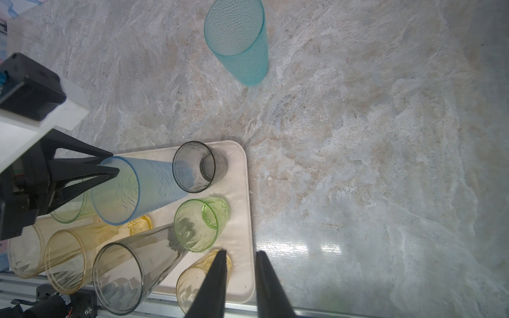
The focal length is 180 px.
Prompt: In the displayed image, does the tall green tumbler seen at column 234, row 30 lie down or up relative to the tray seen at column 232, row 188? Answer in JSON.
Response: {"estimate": "up"}

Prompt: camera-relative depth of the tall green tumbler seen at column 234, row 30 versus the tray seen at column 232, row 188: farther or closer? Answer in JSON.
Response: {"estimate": "closer"}

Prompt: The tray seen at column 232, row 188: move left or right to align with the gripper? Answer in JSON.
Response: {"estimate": "right"}

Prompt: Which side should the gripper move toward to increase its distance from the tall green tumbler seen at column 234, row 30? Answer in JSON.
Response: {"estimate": "right"}

